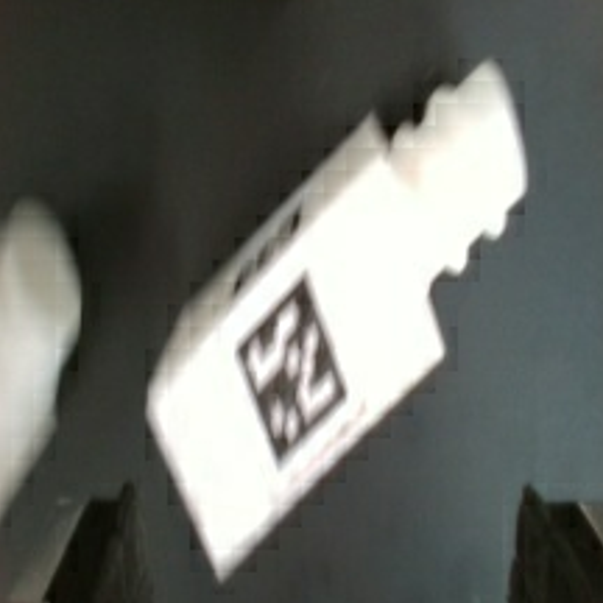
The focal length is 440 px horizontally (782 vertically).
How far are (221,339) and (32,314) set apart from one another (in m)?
0.049

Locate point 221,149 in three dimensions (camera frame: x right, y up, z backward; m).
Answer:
(-0.022, 0.024, -0.124)

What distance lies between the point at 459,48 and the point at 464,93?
0.049ft

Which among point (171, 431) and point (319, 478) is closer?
point (171, 431)

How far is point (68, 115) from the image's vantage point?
0.407 ft

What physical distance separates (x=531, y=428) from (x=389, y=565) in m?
0.050

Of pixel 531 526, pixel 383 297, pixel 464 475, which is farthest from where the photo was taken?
pixel 464 475

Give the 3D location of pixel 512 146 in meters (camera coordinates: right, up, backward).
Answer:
(0.049, 0.020, -0.102)

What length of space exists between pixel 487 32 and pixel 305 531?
99mm

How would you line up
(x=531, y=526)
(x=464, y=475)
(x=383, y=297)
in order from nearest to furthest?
1. (x=531, y=526)
2. (x=383, y=297)
3. (x=464, y=475)

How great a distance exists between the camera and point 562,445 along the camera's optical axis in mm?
134

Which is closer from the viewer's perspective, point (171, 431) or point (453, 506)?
point (171, 431)

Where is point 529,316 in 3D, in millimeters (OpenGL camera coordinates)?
(66, -3, -128)

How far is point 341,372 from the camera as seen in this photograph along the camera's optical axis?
0.105 meters

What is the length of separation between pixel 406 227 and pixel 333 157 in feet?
0.094

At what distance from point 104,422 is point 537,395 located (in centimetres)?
13.3

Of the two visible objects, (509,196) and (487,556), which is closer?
(509,196)

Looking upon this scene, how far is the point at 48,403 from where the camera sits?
0.122 metres

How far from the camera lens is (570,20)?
0.113m

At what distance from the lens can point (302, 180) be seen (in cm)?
12.4

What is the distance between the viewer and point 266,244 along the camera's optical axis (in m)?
0.115

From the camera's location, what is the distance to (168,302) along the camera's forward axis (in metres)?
0.133

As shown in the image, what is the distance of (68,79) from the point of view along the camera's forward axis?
0.122 m
